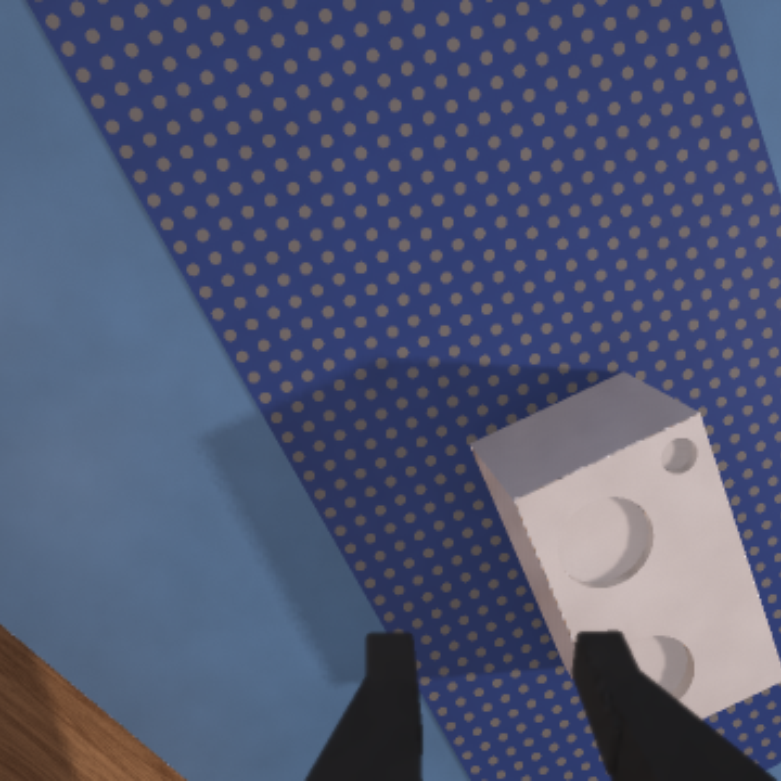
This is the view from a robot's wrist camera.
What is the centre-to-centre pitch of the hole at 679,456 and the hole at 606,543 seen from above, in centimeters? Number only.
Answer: 5
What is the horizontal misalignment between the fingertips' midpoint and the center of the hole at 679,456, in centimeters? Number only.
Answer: 15
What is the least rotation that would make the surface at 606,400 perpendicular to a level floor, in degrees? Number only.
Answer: 0
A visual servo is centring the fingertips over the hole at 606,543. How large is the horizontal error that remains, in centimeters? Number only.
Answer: 14
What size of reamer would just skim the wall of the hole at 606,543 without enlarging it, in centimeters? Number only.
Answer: 4
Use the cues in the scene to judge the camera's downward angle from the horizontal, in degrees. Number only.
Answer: 72
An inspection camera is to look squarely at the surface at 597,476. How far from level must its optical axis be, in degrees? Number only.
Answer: 89
